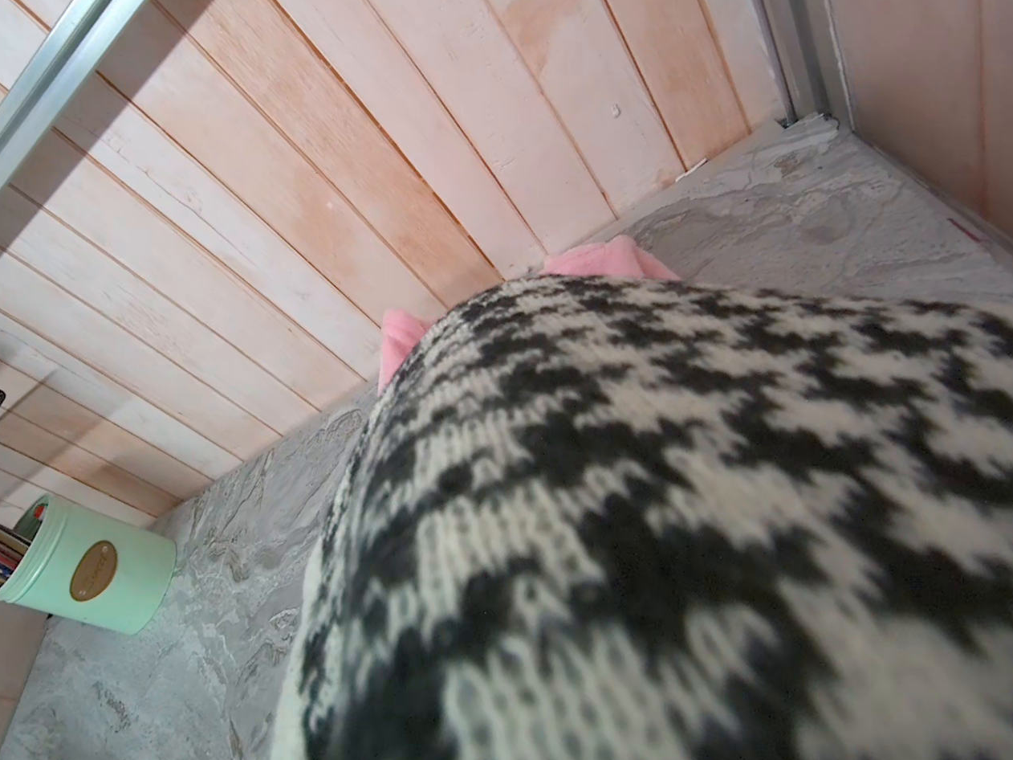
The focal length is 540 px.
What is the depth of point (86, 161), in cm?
45.4
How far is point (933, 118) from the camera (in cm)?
30.8
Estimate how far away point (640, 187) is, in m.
0.456
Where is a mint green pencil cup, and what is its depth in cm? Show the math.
Pixel: (93, 572)
Opposite edges: (29, 548), (161, 599)
Span in the image = √((161 − 29)² + (599 − 548)²) = 142 px
Actual span ≈ 14.6 cm
Depth = focal length × actual span / span in the image = 540 × 14.6 / 142 = 55.5 cm
